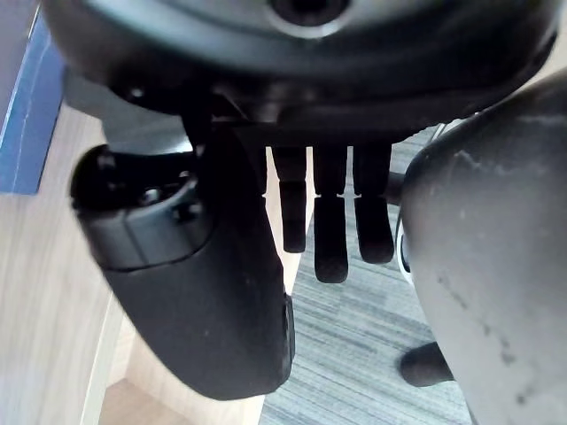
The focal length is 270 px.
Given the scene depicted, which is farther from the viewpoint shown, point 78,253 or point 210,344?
point 78,253

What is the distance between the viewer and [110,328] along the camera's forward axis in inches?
9.37

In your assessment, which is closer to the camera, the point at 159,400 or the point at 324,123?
the point at 324,123

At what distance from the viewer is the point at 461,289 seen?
6.5 centimetres

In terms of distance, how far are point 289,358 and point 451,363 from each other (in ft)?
0.163

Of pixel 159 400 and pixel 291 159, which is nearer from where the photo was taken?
pixel 291 159

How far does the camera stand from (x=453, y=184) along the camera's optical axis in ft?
0.215

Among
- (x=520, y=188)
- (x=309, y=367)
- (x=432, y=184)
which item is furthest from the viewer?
(x=309, y=367)

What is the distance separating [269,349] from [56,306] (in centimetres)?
30.4

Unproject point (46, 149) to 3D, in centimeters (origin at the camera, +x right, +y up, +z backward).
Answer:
(-23.6, 6.5, -25.7)

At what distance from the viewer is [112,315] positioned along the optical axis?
23.8cm

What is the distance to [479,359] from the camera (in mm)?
63

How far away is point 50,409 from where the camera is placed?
0.258 meters

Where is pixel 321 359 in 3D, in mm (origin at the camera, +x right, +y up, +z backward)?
(76, -339, -629)

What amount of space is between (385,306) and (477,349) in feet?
1.888

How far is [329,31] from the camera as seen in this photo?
0.121ft

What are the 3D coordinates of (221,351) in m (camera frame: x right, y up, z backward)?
(-0.016, -0.032, -0.064)

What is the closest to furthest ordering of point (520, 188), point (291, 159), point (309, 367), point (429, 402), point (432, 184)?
point (520, 188)
point (432, 184)
point (291, 159)
point (429, 402)
point (309, 367)

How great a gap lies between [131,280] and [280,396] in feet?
2.448

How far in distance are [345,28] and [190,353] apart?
7.0 centimetres

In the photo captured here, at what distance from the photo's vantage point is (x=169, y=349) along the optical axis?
0.059 meters

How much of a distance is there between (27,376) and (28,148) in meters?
0.241

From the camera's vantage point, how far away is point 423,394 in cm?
54.7
